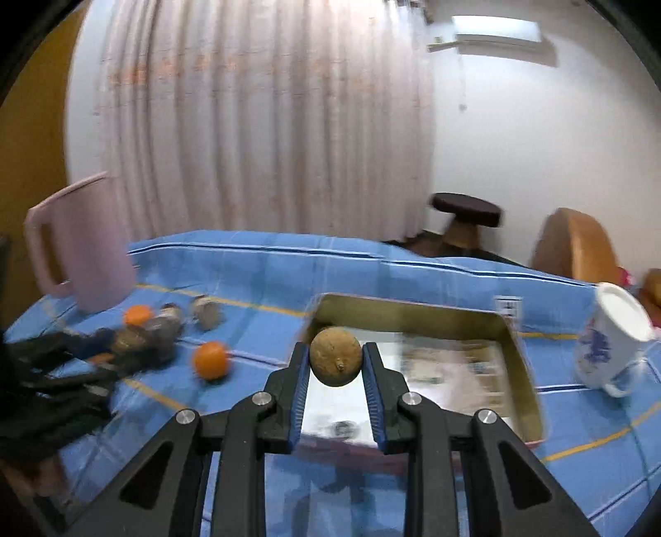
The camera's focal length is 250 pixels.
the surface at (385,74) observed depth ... 52.2 in
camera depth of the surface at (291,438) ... 2.6 in
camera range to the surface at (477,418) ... 2.5 in
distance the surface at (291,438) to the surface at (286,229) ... 52.9 in
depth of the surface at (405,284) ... 11.0 in
